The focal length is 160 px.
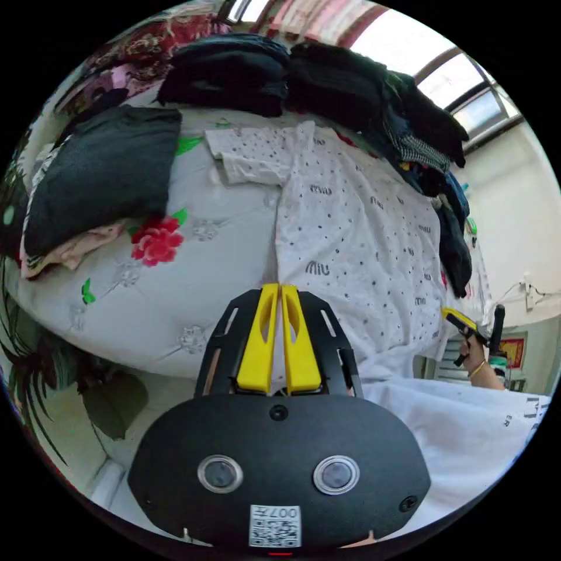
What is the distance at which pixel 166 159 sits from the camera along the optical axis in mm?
162

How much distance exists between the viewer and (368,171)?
0.354 metres

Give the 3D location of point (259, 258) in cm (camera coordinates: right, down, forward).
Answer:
(-3.2, -3.8, 22.3)

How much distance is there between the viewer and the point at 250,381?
6.1 centimetres

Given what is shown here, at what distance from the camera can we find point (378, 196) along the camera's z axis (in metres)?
0.336

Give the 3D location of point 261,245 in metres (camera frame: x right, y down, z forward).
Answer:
(-0.030, -0.056, 0.227)

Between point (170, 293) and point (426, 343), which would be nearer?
point (170, 293)

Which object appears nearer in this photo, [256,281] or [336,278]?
[256,281]

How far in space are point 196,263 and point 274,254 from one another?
0.353ft

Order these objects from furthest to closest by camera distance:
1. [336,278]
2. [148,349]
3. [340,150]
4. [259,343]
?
[340,150], [336,278], [148,349], [259,343]

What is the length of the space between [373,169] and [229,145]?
0.394 meters

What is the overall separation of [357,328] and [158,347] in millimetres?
298

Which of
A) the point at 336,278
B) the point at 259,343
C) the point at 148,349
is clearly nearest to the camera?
the point at 259,343

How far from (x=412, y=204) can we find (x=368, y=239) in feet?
1.010

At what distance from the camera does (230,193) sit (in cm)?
22.8

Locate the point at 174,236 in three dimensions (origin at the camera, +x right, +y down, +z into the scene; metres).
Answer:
(-0.149, -0.066, 0.192)

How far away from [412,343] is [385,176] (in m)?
0.477

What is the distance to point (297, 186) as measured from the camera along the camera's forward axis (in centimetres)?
26.2

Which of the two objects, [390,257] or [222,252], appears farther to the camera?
[390,257]

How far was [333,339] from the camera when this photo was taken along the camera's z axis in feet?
0.261

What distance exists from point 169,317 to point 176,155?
0.943 feet

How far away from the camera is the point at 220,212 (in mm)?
219

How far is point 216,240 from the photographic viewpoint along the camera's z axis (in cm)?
21.0
